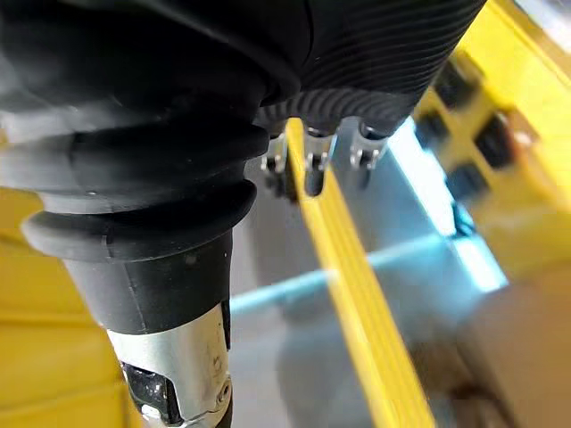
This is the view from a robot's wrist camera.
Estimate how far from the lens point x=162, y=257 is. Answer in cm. Roughly 6.2 centimeters from the viewpoint.
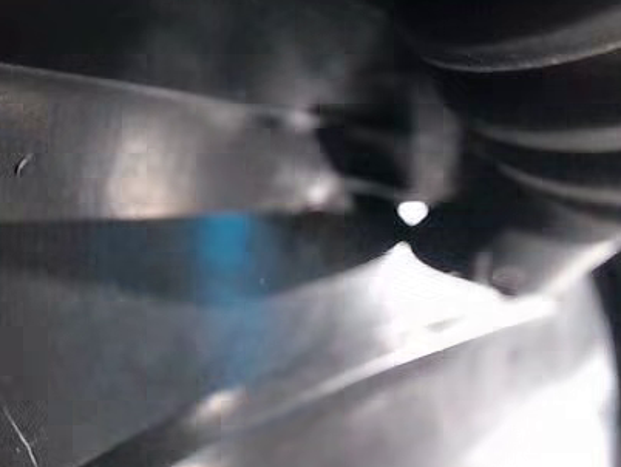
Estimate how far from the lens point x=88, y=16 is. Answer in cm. Roughly 6.8 centimeters from the viewpoint.
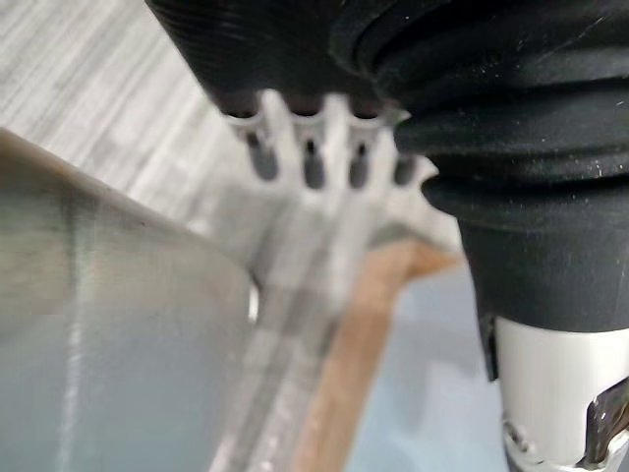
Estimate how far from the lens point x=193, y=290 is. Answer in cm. Roughly 16.4 centimeters from the viewpoint.
